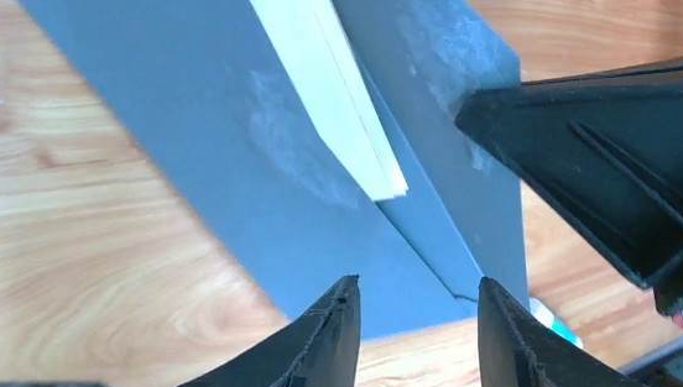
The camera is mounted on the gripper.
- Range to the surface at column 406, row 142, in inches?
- 7.5 inches
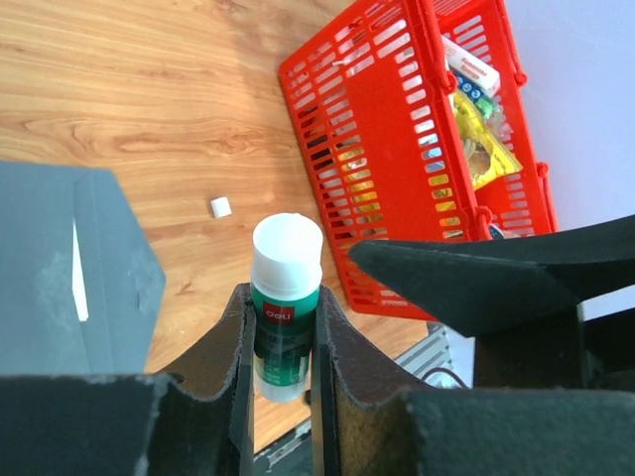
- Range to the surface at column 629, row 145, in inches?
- 25.9 inches
